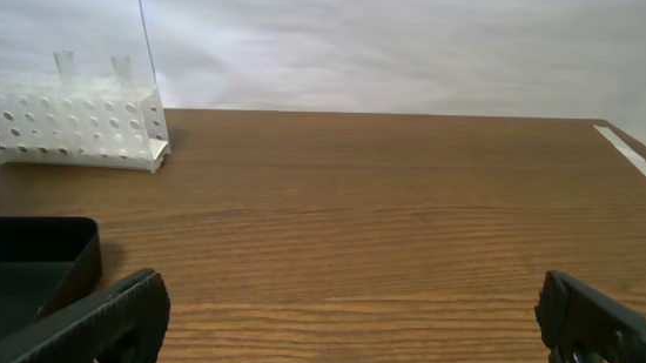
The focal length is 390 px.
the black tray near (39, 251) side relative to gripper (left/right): left
